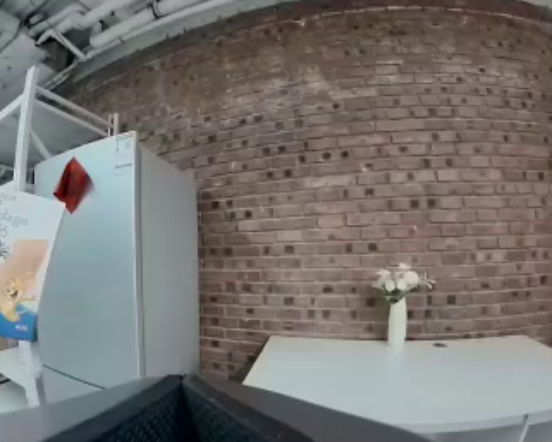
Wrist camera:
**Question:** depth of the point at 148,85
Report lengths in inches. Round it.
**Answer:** 43in

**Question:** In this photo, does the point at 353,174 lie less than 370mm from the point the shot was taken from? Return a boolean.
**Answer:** false

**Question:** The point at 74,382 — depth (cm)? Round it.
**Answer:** 47cm

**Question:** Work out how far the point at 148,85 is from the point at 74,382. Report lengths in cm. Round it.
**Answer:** 127cm

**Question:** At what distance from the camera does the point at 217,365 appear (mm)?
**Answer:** 901mm

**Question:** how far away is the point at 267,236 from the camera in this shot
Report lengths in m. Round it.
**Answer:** 0.94m

